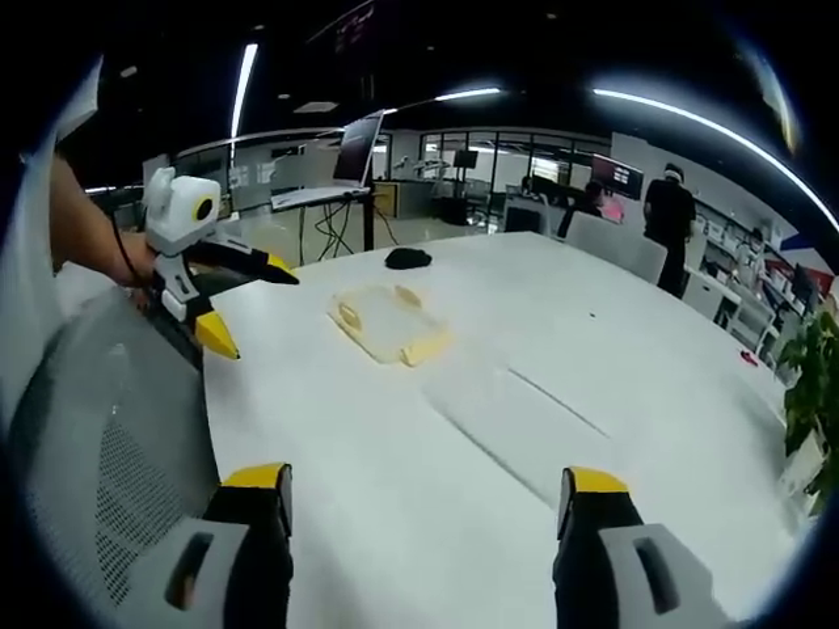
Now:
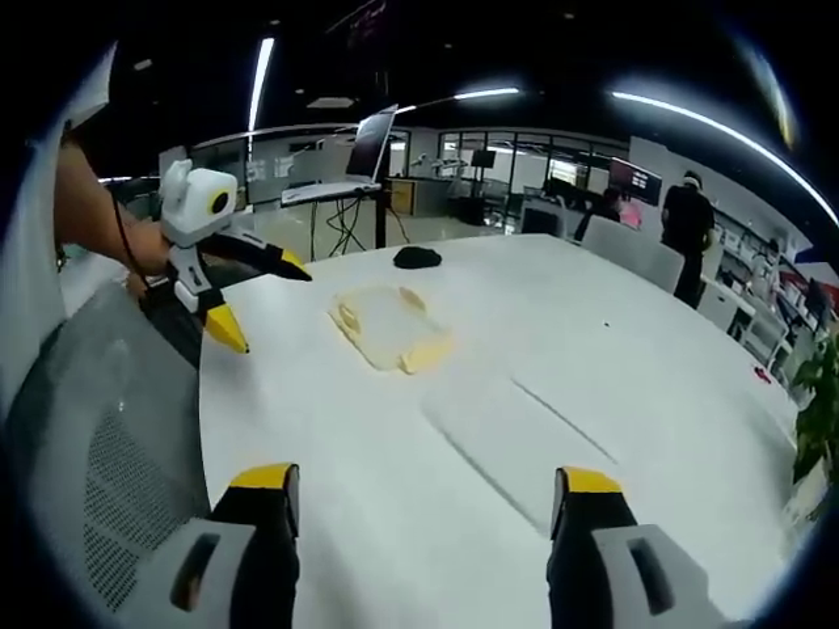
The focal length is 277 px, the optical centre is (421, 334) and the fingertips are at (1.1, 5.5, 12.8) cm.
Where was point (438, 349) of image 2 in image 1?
[436, 343]
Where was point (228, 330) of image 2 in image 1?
[219, 337]
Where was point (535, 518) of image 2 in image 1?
[544, 493]
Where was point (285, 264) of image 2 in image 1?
[271, 268]
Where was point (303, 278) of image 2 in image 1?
[291, 282]
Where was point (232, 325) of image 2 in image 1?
[222, 332]
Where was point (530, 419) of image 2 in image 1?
[530, 405]
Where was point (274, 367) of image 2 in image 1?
[271, 370]
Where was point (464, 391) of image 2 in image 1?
[465, 380]
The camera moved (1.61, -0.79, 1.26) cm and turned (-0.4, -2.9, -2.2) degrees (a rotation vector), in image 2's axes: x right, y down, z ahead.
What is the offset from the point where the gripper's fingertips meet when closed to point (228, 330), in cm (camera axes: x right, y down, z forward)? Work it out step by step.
Match in image 1: (219, 337)
Lens distortion: too large to triangulate
Estimated depth ≈ 19.7 cm
Right of the camera ≈ -16.7 cm
Down from the camera ≈ -0.4 cm
From the fingertips = (right, down, depth) - fingertips = (-16.7, -0.4, 19.7) - (1.1, 5.5, 12.8) = (-17.8, -5.9, 6.9) cm
Between the fingers? no
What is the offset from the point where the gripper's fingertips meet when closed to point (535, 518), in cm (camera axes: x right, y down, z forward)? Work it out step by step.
Match in image 1: (544, 493)
Lens distortion: too large to triangulate
Estimated depth ≈ 16.4 cm
Right of the camera ≈ 8.7 cm
Down from the camera ≈ 14.0 cm
From the fingertips = (right, down, depth) - fingertips = (8.7, 14.0, 16.4) - (1.1, 5.5, 12.8) = (7.6, 8.5, 3.6) cm
Between the fingers? no
